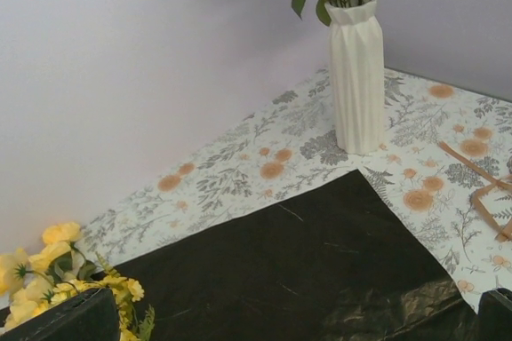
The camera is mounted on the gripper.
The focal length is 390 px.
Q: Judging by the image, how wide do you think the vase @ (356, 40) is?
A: I'd estimate 76 millimetres.
